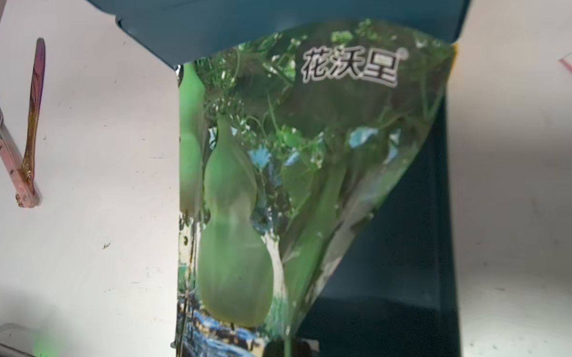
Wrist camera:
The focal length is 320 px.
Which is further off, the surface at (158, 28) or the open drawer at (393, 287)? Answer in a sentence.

The open drawer at (393, 287) is further away.

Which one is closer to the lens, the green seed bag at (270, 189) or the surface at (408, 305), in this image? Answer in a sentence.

The green seed bag at (270, 189) is closer.

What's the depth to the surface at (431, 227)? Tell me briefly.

Approximately 24.2 cm.

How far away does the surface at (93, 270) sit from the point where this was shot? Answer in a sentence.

It's 34.1 cm away.

